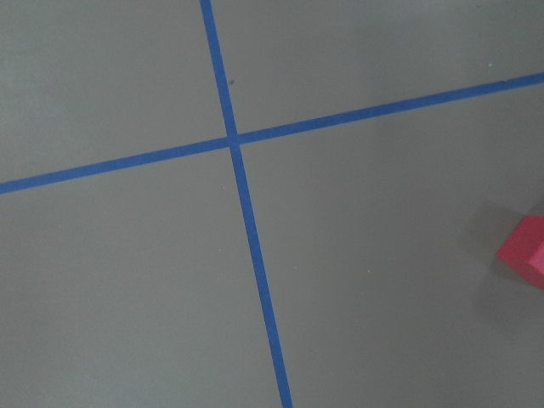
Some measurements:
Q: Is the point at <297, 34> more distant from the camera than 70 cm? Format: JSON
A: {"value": false}
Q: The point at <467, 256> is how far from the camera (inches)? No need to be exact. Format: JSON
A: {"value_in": 15}
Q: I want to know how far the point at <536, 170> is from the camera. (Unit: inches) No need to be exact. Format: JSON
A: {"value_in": 15}
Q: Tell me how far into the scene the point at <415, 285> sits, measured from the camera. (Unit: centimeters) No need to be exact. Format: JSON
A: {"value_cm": 38}
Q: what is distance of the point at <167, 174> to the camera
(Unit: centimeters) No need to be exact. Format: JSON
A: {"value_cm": 37}
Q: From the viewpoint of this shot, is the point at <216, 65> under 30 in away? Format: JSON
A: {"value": true}
